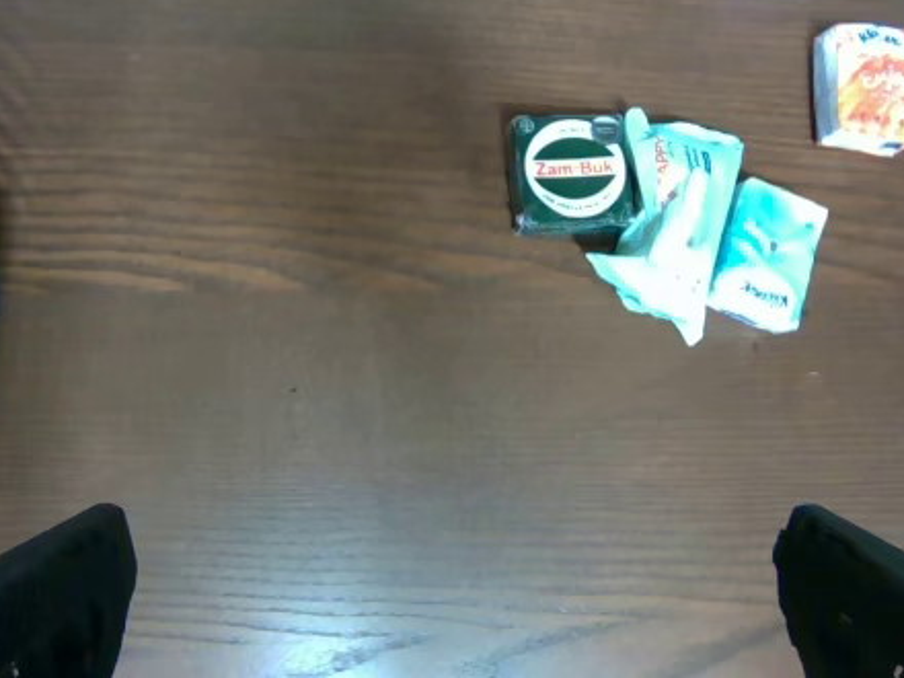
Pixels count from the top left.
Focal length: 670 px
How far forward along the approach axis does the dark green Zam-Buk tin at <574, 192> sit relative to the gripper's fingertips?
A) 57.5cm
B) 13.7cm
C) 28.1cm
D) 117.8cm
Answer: C
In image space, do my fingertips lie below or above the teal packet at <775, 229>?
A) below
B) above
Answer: A
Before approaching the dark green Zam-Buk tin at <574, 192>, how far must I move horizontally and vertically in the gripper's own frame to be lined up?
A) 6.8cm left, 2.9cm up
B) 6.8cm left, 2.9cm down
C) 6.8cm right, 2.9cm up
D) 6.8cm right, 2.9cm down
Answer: D
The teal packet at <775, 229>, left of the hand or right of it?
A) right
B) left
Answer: A
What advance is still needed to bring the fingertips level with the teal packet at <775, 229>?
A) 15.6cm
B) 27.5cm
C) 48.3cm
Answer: B
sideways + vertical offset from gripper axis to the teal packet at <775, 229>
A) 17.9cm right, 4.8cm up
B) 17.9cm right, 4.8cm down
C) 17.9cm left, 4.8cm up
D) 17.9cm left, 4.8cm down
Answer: B
